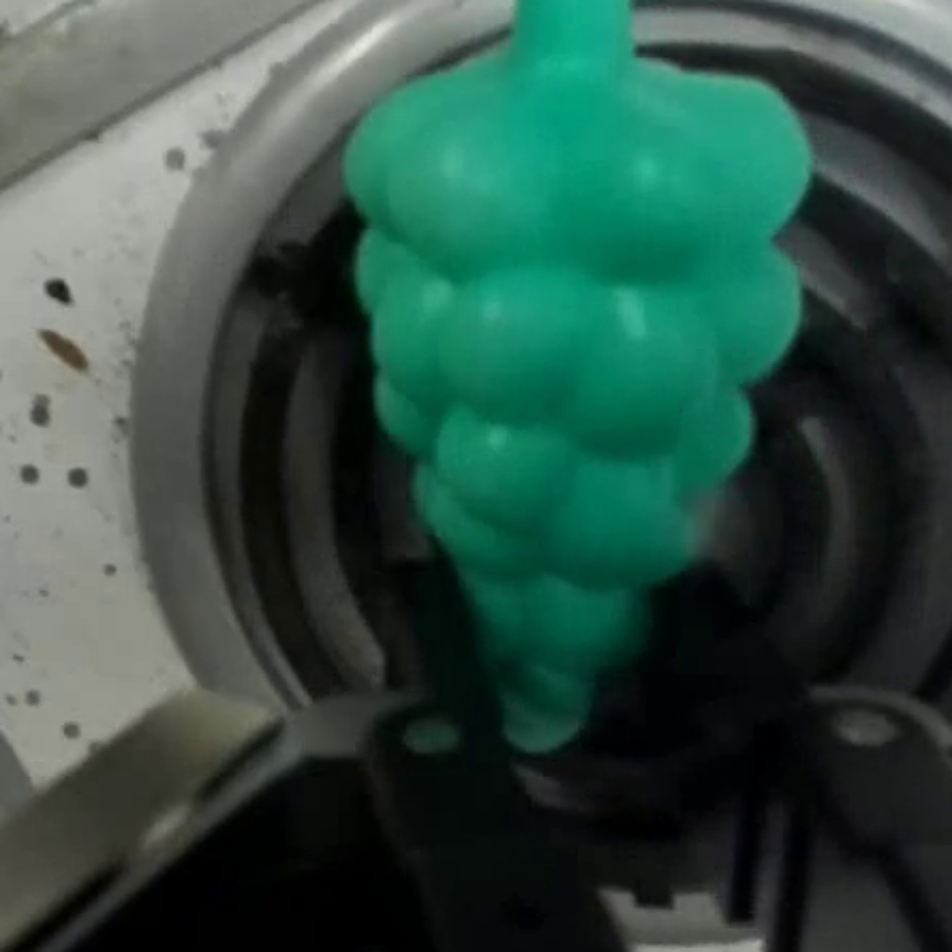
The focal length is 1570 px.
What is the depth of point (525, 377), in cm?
13.8
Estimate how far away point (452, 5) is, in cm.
19.7
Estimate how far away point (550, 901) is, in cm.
9.7
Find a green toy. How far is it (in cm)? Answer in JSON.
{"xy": [574, 178], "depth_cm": 13.6}
